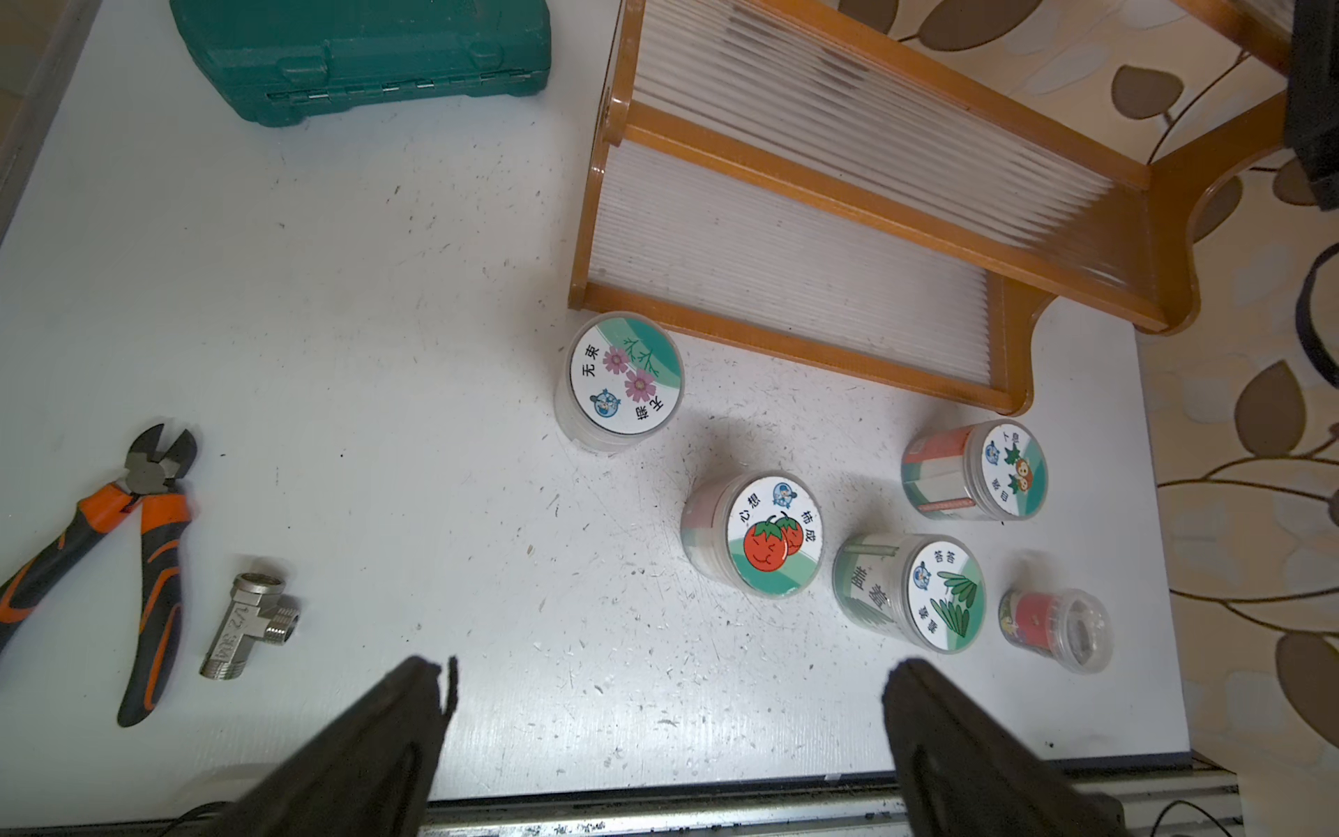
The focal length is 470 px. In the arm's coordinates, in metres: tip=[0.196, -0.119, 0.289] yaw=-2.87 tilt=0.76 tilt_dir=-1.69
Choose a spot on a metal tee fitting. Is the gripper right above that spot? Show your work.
Metal tee fitting: pixel (253, 620)
Going straight down, the gripper lands at: (542, 573)
Gap right in the picture: about -0.170 m
Gap up in the picture: about -0.020 m
Picture right, in the arm's axes = (cos(yaw), sin(yaw)) = (cos(-2.87), sin(-2.87)) = (-0.963, -0.268)
Picture up, in the arm's axes = (-sin(yaw), cos(yaw)) = (0.268, -0.963)
Move = gap right * picture right + gap up * picture up = -0.170 * (-0.963, -0.268) + (-0.020) * (0.268, -0.963) = (0.158, 0.065) m
Goal = tip + move = (0.196, -0.119) + (0.158, 0.065) = (0.354, -0.054) m
Distance to move = sqrt(0.158^2 + 0.065^2) = 0.171 m
Lined up (within 0.02 m)? 0.171 >= 0.02, so no
